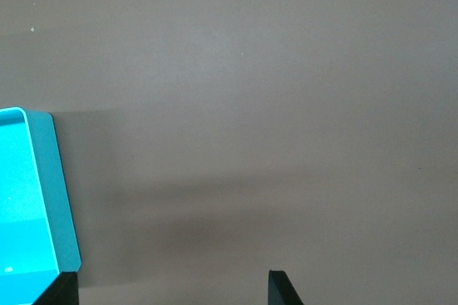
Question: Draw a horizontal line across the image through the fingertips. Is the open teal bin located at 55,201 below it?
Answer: no

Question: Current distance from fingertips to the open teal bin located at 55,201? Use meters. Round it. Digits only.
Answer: 0.44

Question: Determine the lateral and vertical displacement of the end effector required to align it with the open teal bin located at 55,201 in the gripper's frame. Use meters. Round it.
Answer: left: 0.23 and down: 0.05

